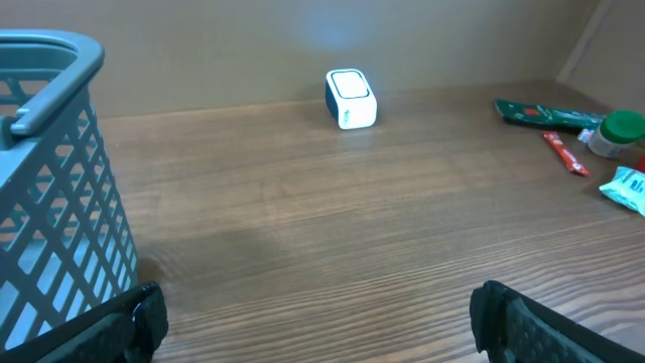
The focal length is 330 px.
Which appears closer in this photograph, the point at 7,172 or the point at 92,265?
the point at 7,172

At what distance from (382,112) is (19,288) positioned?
0.705 meters

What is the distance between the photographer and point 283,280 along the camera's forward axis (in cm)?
42.2

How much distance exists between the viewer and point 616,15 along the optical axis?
846mm

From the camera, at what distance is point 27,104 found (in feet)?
0.617

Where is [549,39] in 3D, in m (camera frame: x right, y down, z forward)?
(0.623, -0.395, 0.895)

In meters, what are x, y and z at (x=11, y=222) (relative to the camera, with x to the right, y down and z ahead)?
(-0.174, 0.022, 0.180)

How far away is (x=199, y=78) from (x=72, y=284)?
0.556 m

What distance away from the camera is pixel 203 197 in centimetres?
53.0

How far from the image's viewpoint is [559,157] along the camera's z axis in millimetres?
676

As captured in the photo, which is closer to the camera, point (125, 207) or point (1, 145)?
point (1, 145)

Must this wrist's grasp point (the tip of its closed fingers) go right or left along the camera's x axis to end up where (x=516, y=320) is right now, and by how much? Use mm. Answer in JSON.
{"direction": "right", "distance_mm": 47}

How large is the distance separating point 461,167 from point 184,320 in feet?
1.736

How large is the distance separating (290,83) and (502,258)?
1.840 ft

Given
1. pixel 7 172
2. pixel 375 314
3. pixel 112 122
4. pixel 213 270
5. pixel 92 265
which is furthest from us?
pixel 112 122

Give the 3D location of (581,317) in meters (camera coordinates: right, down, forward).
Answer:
(0.323, 0.169, 0.408)

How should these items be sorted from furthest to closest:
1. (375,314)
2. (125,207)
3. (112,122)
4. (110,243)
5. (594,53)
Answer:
(594,53)
(112,122)
(125,207)
(375,314)
(110,243)

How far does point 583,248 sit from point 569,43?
725 millimetres

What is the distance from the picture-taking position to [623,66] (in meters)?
0.841

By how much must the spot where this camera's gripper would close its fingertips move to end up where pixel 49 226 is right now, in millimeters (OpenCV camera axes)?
(-177, -5, 114)

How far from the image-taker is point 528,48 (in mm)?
894

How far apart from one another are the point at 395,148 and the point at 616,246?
1.269 feet

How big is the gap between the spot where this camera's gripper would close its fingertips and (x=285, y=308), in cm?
32.6

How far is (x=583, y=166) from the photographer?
643 millimetres

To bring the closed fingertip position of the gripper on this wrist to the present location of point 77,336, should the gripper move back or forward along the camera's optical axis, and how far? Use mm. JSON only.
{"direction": "back", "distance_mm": 31}

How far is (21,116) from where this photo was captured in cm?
18.0

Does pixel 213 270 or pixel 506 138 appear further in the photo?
pixel 506 138
